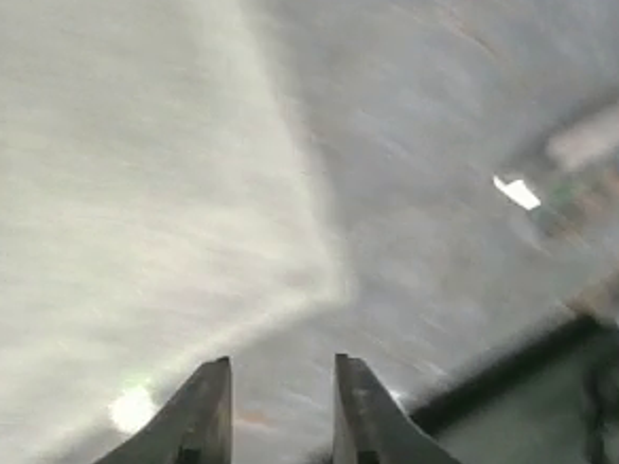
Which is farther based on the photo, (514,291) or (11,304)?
(514,291)

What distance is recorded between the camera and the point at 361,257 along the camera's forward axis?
0.295 m

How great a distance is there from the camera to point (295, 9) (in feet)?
0.860

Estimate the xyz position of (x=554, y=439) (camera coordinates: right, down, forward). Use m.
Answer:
(0.111, 0.094, 0.374)

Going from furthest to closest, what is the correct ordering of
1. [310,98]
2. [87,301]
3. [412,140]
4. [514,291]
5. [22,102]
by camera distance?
[514,291] > [412,140] > [310,98] > [87,301] > [22,102]

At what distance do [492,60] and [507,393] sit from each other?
0.456ft

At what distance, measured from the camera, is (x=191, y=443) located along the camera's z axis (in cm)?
10.4

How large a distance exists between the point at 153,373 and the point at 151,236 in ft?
0.144

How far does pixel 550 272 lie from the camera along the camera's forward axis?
352 mm

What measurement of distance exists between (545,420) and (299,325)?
0.480ft

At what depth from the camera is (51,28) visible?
0.727ft

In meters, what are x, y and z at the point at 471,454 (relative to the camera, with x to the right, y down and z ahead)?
(0.068, 0.094, 0.346)

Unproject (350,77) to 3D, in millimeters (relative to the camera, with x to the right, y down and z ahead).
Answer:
(13, -51, 278)

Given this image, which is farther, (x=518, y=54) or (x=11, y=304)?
(x=518, y=54)

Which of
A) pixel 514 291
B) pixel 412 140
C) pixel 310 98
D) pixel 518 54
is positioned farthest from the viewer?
pixel 514 291

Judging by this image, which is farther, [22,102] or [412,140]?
[412,140]

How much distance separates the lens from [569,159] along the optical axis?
34.5cm

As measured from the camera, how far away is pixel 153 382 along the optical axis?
0.258m

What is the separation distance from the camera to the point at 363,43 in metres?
0.278

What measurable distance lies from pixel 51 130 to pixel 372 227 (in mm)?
118

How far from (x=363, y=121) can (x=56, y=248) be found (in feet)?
0.366

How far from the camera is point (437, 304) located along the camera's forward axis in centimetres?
32.0

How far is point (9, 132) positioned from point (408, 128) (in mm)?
137
